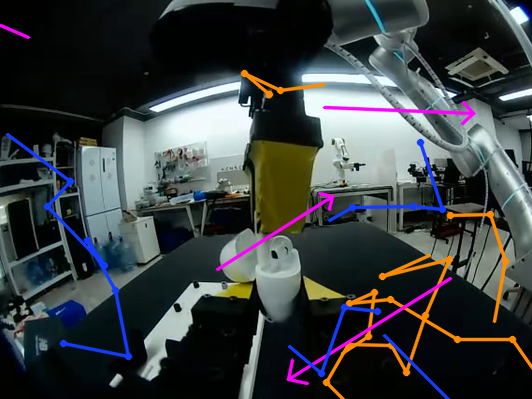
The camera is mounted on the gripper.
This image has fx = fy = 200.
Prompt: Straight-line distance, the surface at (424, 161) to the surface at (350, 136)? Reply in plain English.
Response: Going straight from the surface at (424, 161) to the surface at (350, 136) covers 153 cm.

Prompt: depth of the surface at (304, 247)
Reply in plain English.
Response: Along the camera's viewing axis, the surface at (304, 247) is 52 cm out.

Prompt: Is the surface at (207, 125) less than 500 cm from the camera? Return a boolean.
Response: true

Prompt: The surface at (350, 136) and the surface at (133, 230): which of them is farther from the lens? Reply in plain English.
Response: Comparing the surface at (350, 136) with the surface at (133, 230), the object at greater depth is the surface at (350, 136).

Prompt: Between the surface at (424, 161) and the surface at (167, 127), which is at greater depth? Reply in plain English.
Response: Of the two, the surface at (424, 161) and the surface at (167, 127), the farther is the surface at (167, 127).

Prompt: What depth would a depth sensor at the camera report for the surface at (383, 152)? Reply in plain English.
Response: The picture puts the surface at (383, 152) at a depth of 261 cm.

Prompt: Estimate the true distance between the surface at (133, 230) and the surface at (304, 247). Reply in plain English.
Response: The estimated distance from the surface at (304, 247) to the surface at (133, 230) is 257 cm.

